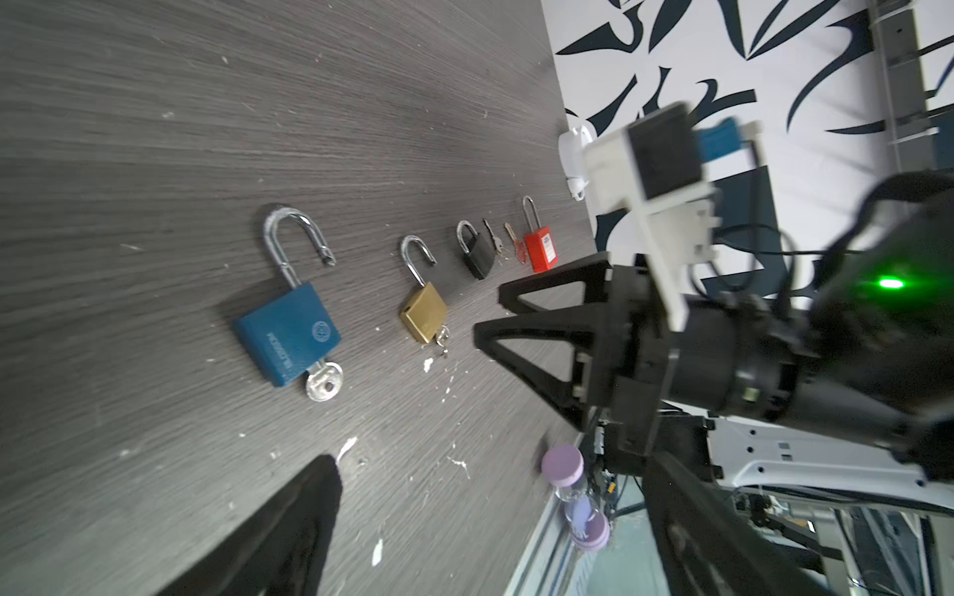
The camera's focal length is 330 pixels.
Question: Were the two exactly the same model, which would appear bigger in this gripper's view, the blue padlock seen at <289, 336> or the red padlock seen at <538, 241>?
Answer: the blue padlock

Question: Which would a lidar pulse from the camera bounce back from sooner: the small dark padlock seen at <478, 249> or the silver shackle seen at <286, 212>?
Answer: the silver shackle

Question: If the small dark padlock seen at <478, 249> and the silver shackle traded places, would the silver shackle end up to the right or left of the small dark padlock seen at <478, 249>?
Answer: right

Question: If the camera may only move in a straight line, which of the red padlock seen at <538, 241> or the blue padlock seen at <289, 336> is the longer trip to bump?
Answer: the red padlock

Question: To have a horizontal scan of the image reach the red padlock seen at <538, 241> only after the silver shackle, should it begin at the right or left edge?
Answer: left

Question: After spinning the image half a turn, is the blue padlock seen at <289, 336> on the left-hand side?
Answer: no

